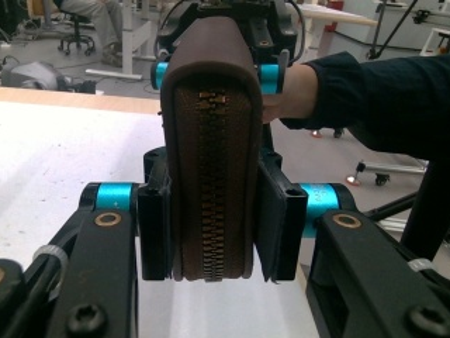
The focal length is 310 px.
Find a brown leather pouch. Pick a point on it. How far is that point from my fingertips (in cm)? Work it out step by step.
Where the fingertips would meet: pixel (208, 189), depth ≈ 11.4 cm
Brown leather pouch: pixel (210, 93), depth ≈ 7.9 cm
Ahead = object depth - fingertip depth = 7.9 - 11.4 = -3.5 cm
Right of the fingertips ≈ -0.3 cm
Down from the fingertips ≈ -2.7 cm
Total distance = sqrt(ahead^2 + right^2 + down^2) = sqrt((-3.5)^2 + (-0.3)^2 + (-2.7)^2) = 4.4 cm
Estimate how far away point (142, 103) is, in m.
0.542
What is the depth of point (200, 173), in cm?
8.8
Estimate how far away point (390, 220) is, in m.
1.411
